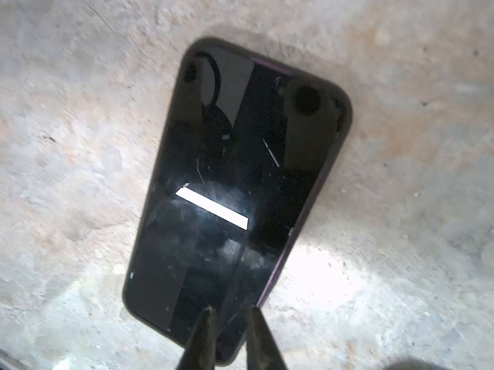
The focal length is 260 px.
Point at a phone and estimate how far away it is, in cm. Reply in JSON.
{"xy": [258, 121], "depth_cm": 11.2}
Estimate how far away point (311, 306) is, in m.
0.135
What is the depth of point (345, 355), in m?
0.136
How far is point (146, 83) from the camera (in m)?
0.132
